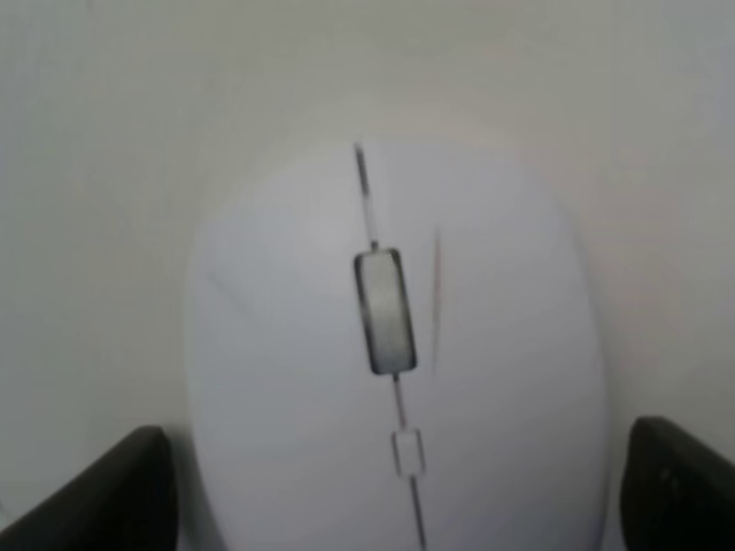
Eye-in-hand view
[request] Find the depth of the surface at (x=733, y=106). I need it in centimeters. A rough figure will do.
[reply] 11
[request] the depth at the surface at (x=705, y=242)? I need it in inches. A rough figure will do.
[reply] 5
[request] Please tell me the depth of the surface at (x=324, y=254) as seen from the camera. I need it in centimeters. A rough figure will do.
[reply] 10
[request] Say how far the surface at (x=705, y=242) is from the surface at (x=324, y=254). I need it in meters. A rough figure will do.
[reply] 0.07
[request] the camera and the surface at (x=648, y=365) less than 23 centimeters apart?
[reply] yes
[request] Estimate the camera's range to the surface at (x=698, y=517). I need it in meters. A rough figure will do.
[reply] 0.09
